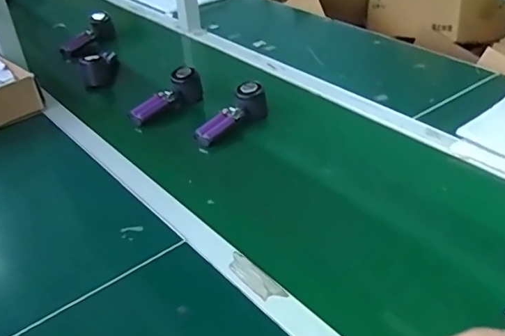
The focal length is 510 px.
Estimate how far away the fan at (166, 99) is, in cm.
99.6
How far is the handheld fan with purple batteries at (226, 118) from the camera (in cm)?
92.1
